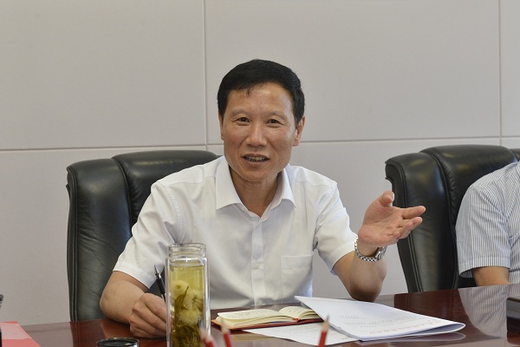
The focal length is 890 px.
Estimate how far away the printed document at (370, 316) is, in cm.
172.5
